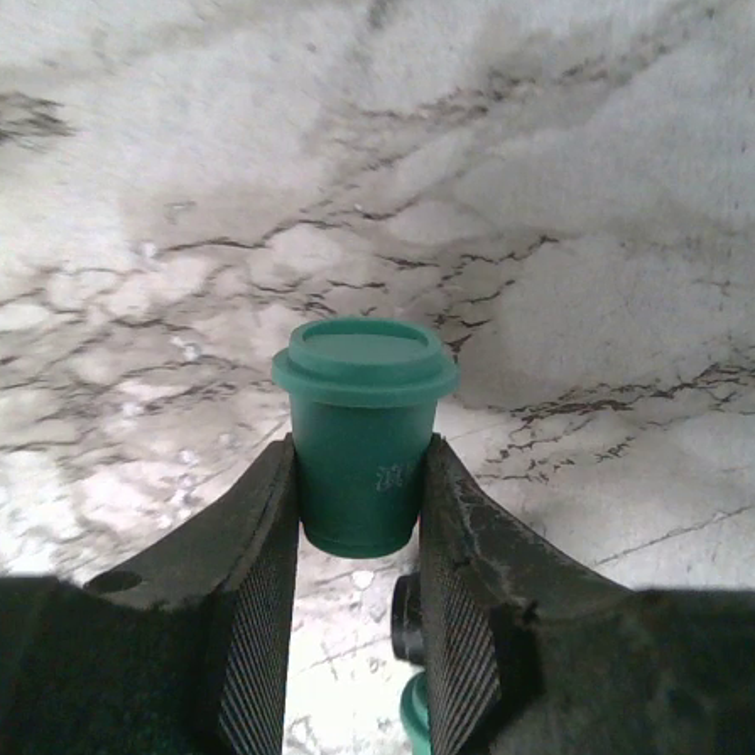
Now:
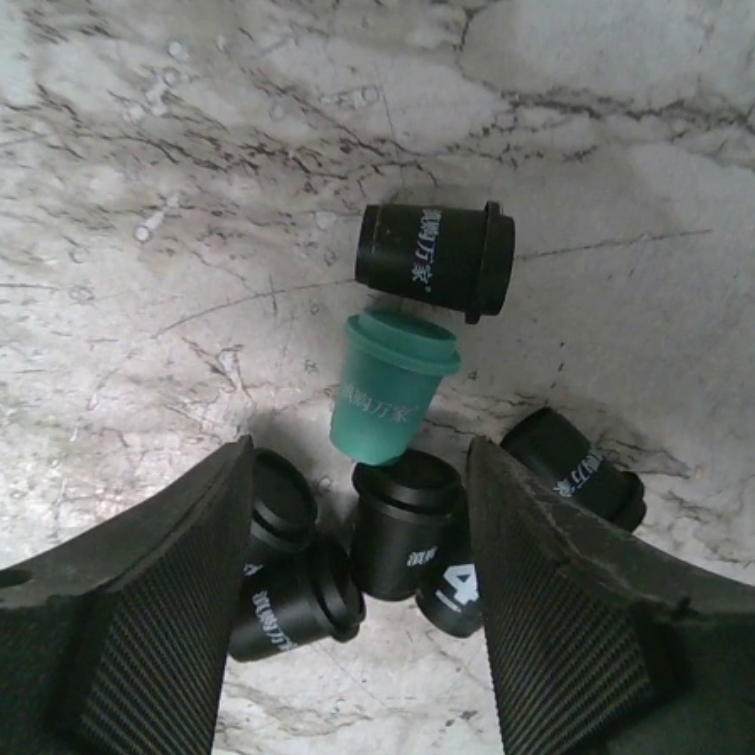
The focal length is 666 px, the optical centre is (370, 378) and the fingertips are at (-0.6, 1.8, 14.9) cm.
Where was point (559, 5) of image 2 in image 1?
[548, 310]
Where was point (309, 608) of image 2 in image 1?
out of view
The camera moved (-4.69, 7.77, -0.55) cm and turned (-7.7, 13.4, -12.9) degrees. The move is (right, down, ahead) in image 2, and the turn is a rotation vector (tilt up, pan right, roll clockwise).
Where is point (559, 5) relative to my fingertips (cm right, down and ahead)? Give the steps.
In image 1: (548, 310)
Lens distortion: small
Corrected for the turn = (548, 310) rotated by (7.7, -13.4, 12.9) degrees = (411, 246)
Disparity in y = 246 − 5 = 241 px
Pixels from centre = 246 − 378 = -132 px
Depth = (focal length × move down − pixels from centre × move ahead) ÷ disparity = (666 × 7.77 − (-132) × (-0.55)) ÷ 241 = (5174.82 − 72.6) ÷ 241 = 5102.22 ÷ 241 = 21.2 cm
Right of the camera ≈ 6.1 cm
Down from the camera ≈ -12.0 cm
From the fingertips = (right, down, depth) − fingertips = (6.1, -12.0, 21.2) − (-0.6, 1.8, 14.9) = (6.7, -13.8, 6.3) cm
Is that point where the fingertips would close? no
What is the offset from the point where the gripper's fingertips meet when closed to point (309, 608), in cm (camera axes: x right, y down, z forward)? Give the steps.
In image 1: out of view, so can't triangulate
Depth by eye ≈ 20.1 cm
Right of the camera = (x − centre x) × depth ÷ focal length = (309 − 370) × 20.1 ÷ 666 = -1.8 cm
Down from the camera = (y − centre y) × depth ÷ focal length = (608 − 378) × 20.1 ÷ 666 = 6.9 cm
From the fingertips = (right, down, depth) − fingertips = (-1.8, 6.9, 20.1) − (-0.6, 1.8, 14.9) = (-1.2, 5.1, 5.2) cm
Is that point where the fingertips would close? no
